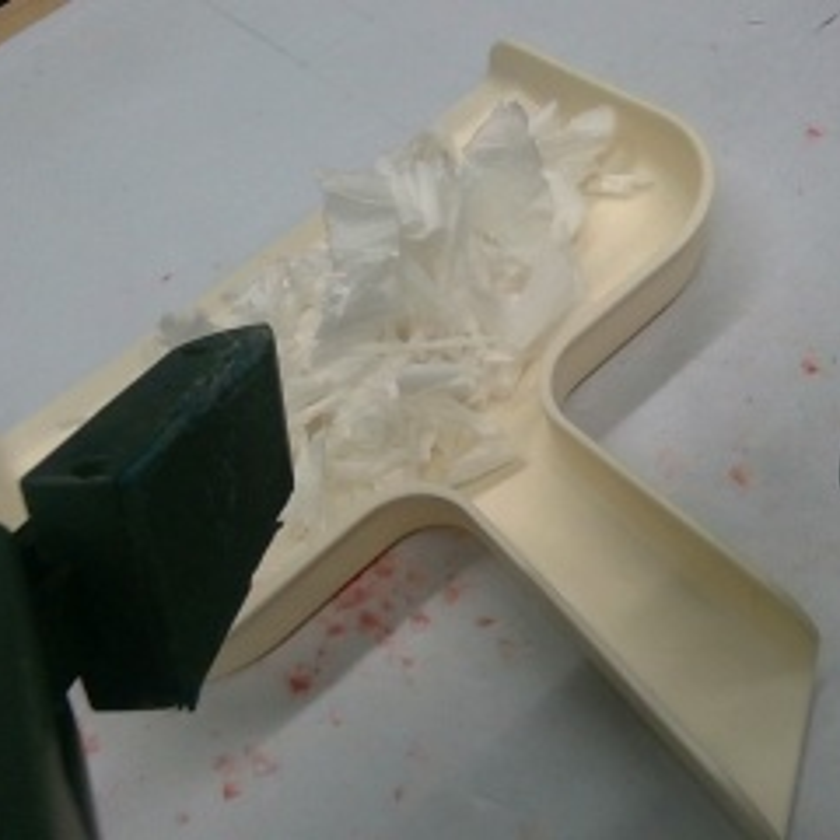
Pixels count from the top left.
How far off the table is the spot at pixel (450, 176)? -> 0.033 m
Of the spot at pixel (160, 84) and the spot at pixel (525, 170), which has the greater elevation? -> the spot at pixel (525, 170)
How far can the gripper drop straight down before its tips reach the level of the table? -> 0.048 m
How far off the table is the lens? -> 0.136 m
